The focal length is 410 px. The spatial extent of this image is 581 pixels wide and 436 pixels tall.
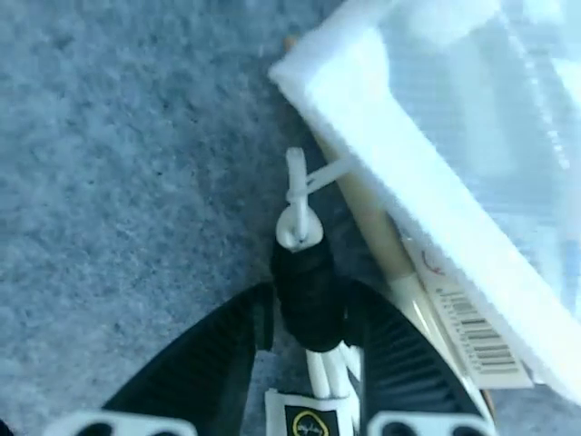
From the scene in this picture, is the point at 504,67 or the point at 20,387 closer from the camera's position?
the point at 504,67

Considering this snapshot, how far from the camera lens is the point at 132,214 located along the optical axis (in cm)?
11.5

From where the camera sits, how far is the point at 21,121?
0.353 feet

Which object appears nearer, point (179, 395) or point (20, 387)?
point (179, 395)

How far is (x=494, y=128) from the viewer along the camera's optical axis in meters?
0.110

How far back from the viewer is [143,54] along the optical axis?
0.104 m

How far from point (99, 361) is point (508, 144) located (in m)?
0.136

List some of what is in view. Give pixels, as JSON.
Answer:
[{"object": "pouch", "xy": [408, 183]}]

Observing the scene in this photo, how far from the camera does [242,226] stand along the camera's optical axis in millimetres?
117

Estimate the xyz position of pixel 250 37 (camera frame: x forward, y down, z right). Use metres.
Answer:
(0.103, -0.045, -0.013)

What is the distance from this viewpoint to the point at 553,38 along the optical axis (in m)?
0.103

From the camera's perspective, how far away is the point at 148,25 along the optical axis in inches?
4.02

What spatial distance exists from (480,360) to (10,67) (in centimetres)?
14.6

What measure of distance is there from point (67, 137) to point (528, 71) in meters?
0.122

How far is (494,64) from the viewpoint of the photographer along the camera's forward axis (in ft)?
0.343

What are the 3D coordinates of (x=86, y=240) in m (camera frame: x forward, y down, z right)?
(0.117, 0.006, -0.061)

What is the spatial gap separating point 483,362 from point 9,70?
0.147 m

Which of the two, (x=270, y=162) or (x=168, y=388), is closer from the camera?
(x=168, y=388)
